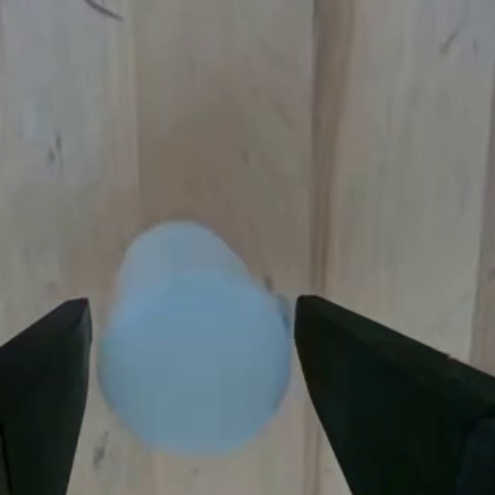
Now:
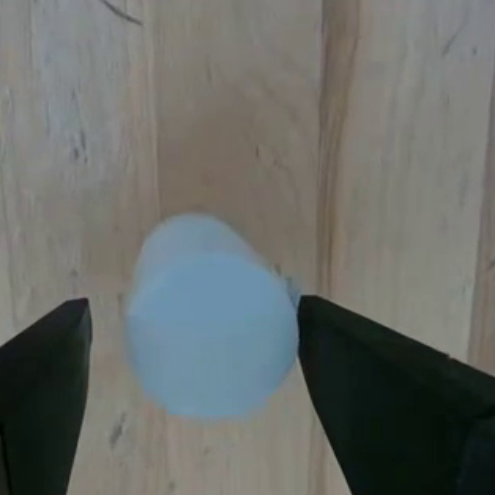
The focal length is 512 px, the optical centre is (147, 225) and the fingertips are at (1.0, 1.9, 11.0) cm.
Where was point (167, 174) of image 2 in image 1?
[150, 178]
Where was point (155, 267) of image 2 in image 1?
[138, 283]
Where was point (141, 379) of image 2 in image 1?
[121, 411]
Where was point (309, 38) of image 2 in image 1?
[300, 37]
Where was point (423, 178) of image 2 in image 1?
[421, 183]
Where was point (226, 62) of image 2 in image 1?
[211, 60]
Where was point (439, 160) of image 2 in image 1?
[438, 163]
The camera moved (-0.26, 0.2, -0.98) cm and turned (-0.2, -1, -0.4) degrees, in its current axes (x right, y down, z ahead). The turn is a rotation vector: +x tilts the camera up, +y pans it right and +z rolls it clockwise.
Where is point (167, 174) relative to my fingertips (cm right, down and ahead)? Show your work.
Match in image 1: (150, 178)
Lens distortion: small
Corrected for the turn = (150, 178) rotated by (0.2, 1, 0.4) degrees = (159, 176)
Shift in x = 159 - 167 = -8 px, too small to triangulate
Depth ≈ 14.9 cm
Right of the camera = (x - centre x) · depth / focal length = (167 - 147) · 14.9 / 512 = 0.6 cm
Down from the camera = (y - centre y) · depth / focal length = (174 - 225) · 14.9 / 512 = -1.5 cm
Offset = (right, down, depth) - fingertips = (0.6, -1.5, 14.9) - (1.0, 1.9, 11.0) = (-0.4, -3.4, 3.9) cm
Between the fingers? no
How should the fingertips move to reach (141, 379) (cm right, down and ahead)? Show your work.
Match in image 1: (121, 411)
Lens distortion: small
Corrected for the turn = (121, 411) rotated by (0.2, 1, 0.4) degrees = (129, 409)
Shift in y = 409 - 379 = 30 px
Pixels from centre = 409 - 225 = 184 px
Depth = (focal length · move down - pixels from centre · move ahead) / shift = (512 · 0.2 - 184 · (-0.98)) / 30 = (102.4 - (-180.32)) / 30 = 282.72 / 30 = 9.4 cm
Right of the camera = (x - centre x) · depth / focal length = (141 - 147) · 9.4 / 512 = -0.1 cm
Down from the camera = (y - centre y) · depth / focal length = (379 - 225) · 9.4 / 512 = 2.8 cm
Offset = (right, down, depth) - fingertips = (-0.1, 2.8, 9.4) - (1.0, 1.9, 11.0) = (-1.1, 0.9, -1.6) cm
Between the fingers? yes
